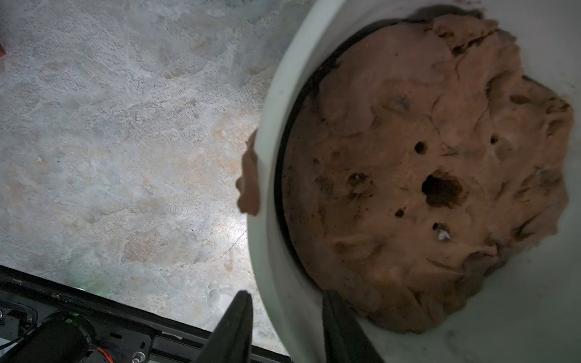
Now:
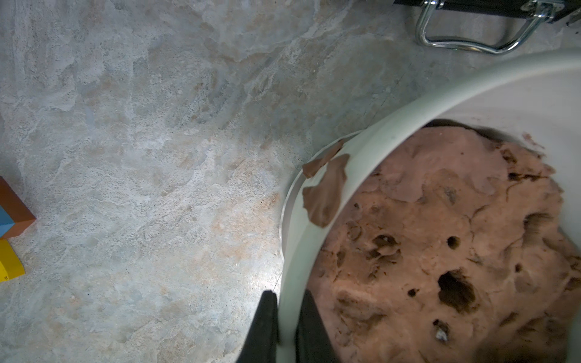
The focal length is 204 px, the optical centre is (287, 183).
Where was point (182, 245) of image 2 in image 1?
[176, 140]
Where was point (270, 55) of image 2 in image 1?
out of view
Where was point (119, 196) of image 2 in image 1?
[114, 61]
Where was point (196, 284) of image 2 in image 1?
[182, 185]
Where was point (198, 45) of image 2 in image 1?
out of view
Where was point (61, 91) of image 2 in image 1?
out of view
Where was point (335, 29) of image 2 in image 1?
out of view
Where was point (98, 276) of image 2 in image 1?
[74, 145]
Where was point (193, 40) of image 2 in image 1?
out of view
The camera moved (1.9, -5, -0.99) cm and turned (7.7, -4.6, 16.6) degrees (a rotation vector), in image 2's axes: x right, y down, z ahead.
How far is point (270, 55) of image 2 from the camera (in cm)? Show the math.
Match in image 1: out of view, so can't triangulate
Depth ≈ 23.0 cm
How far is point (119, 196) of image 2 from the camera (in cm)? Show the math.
Match in image 1: (114, 61)
Lens distortion: small, but non-square pixels can throw off triangulation
Depth ≈ 24.5 cm
